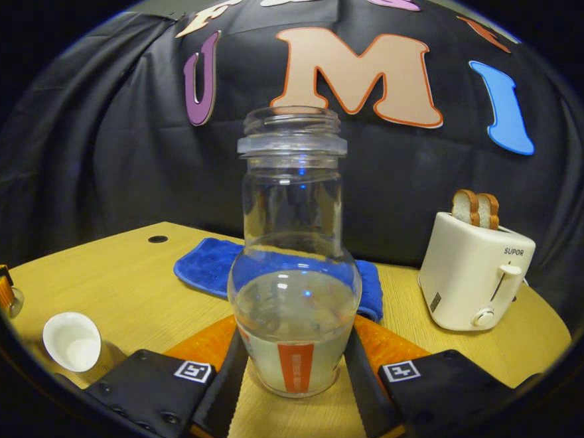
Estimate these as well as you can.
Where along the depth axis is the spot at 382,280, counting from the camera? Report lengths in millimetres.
From the lens, the spot at 382,280 is about 367 millimeters away.
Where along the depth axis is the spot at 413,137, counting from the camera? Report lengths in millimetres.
From the lens, the spot at 413,137 is about 334 millimeters away.
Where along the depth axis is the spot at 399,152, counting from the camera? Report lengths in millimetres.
From the lens, the spot at 399,152 is about 355 millimeters away.
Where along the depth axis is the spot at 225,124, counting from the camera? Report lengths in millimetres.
From the lens, the spot at 225,124 is about 454 millimeters away.
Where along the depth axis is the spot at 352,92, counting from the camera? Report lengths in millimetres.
From the lens, the spot at 352,92 is about 347 millimeters away.
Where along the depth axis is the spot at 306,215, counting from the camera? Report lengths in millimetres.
From the lens, the spot at 306,215 is about 74 millimeters away.
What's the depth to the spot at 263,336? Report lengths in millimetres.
In camera coordinates, the spot at 263,336 has a depth of 75 millimeters.
